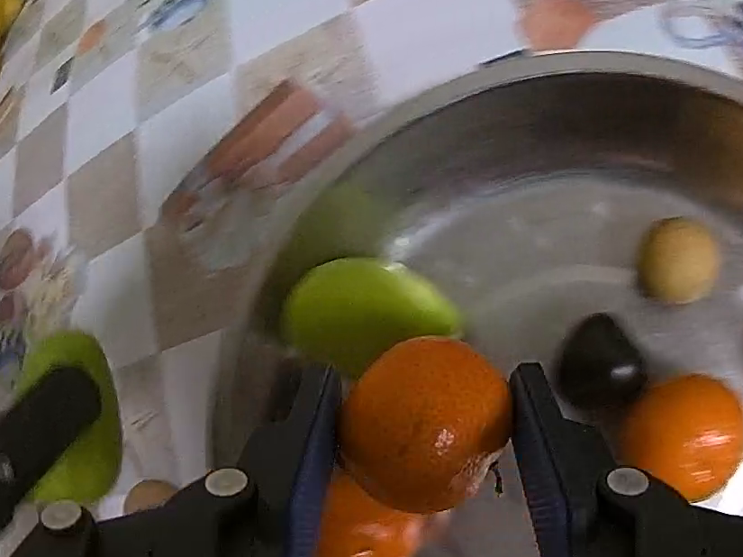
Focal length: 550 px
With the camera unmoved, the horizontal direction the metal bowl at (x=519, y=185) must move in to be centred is left.
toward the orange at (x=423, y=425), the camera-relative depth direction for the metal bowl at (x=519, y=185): closer
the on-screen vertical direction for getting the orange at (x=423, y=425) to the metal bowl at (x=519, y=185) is up
